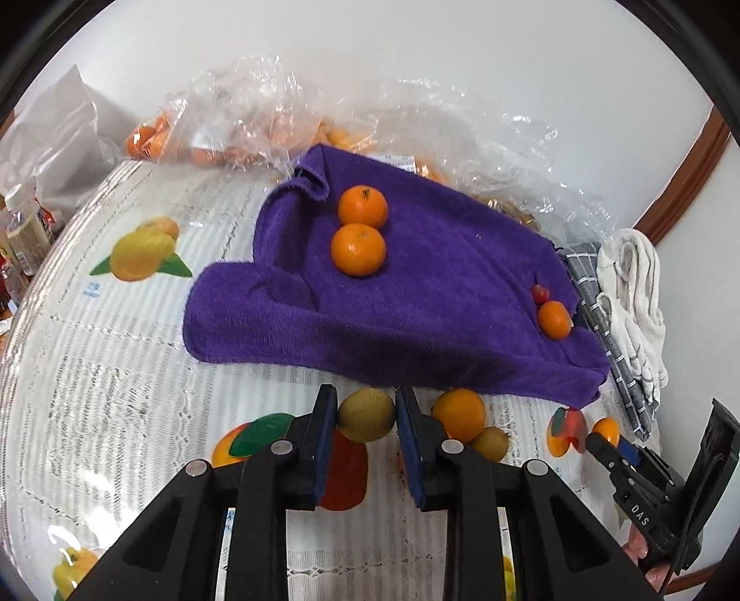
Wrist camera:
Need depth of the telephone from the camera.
I don't see the telephone anywhere in the frame.
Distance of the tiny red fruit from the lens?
Approximately 26.6 centimeters
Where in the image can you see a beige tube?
I can't tell, because I don't see any beige tube.
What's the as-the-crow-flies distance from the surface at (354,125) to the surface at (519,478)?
Approximately 32.0 centimeters
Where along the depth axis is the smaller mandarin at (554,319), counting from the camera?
Approximately 23.6 centimeters
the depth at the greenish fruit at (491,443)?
Approximately 14.9 centimeters
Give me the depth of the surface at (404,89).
Approximately 26.0 centimeters
